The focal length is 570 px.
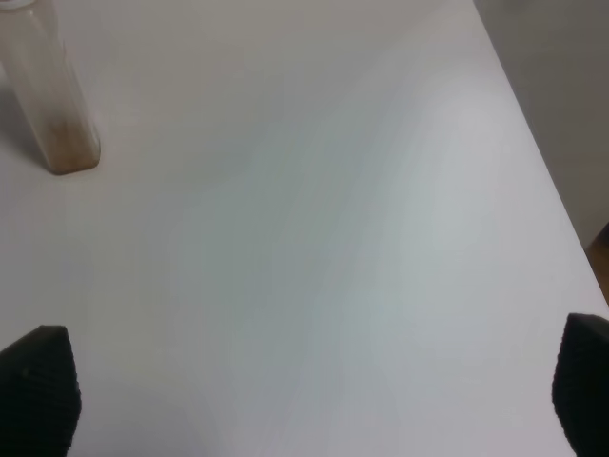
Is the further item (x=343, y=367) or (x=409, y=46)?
(x=409, y=46)

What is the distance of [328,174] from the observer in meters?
0.448

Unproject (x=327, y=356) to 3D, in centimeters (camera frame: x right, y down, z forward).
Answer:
(1.6, 7.8, 35.8)

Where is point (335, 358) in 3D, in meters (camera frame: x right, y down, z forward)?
(0.021, 0.079, 0.358)

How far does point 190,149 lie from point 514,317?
0.269 meters

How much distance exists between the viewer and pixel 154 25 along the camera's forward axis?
54.4 cm

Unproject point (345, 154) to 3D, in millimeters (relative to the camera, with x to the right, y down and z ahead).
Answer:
(35, -62, 462)

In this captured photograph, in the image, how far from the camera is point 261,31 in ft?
1.802

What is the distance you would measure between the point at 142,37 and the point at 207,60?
68mm

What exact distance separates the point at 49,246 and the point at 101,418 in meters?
0.129

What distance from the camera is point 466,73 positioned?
1.755 feet

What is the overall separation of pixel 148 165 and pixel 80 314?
13.1 cm

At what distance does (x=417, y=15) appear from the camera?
0.585m

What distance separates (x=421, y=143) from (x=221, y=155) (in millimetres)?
164

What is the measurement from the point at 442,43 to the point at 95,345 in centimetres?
41.9

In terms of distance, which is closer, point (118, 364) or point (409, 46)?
point (118, 364)

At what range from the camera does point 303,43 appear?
544mm

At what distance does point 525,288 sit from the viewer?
39.7 centimetres

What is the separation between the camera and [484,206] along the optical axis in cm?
44.0

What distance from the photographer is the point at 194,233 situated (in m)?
0.406

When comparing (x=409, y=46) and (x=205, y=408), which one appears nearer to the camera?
(x=205, y=408)
